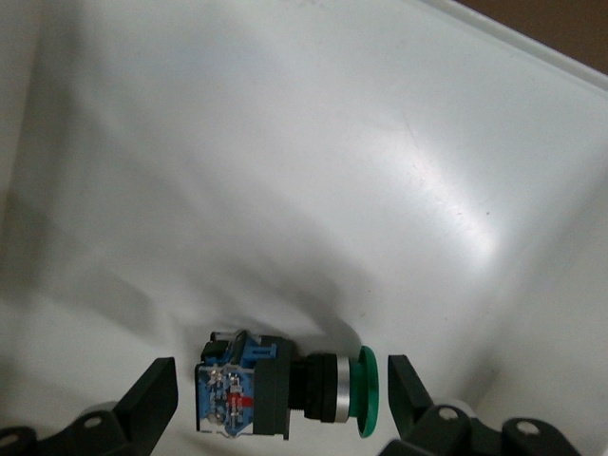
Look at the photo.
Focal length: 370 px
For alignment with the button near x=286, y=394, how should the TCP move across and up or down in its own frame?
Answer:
Right: 0.002 m and down: 0.008 m.
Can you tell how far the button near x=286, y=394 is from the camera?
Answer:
Approximately 0.153 m.
